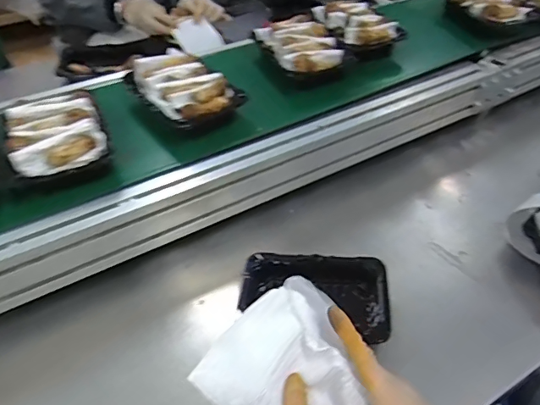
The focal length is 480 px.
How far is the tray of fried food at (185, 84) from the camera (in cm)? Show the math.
Edges: (142, 56), (221, 120)
Real span ≈ 15.4 cm
Span in pixels = sqrt((221 - 142)^2 + (120 - 56)^2) = 102 px
Distance = focal length * real span / span in pixels = 480 * 15.4 / 102 = 72.5 cm
